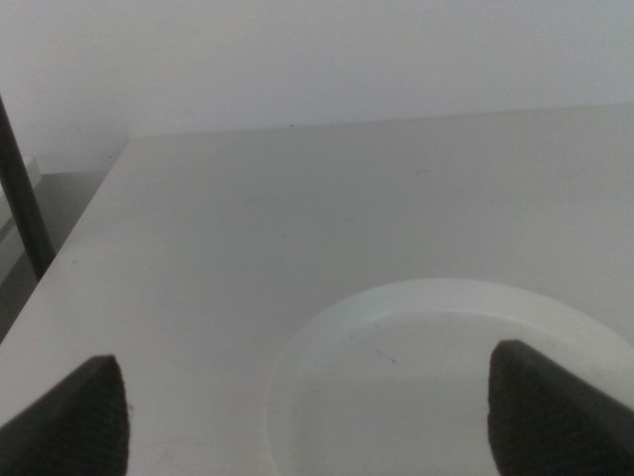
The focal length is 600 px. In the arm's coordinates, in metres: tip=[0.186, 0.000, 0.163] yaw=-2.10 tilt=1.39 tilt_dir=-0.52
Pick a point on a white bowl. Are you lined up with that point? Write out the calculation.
White bowl: pixel (466, 377)
Where the gripper would land, going straight down: below the picture
Offset right in the picture ~ 0.081 m
Offset up in the picture ~ 0.141 m
Picture right, in the arm's axes = (cos(yaw), sin(yaw)) = (cos(-2.10), sin(-2.10)) = (-0.505, -0.863)
Picture up, in the arm's axes = (-sin(yaw), cos(yaw)) = (0.863, -0.505)
Move = offset right * picture right + offset up * picture up = 0.081 * (-0.505, -0.863) + 0.141 * (0.863, -0.505) = (0.081, -0.141) m
Target = tip + move = (0.186, 0.000) + (0.081, -0.141) = (0.267, -0.141) m
Length of the move = sqrt(0.081**2 + (-0.141)**2) = 0.163 m
Lined up (within 0.02 m)? 0.163 >= 0.02, so no
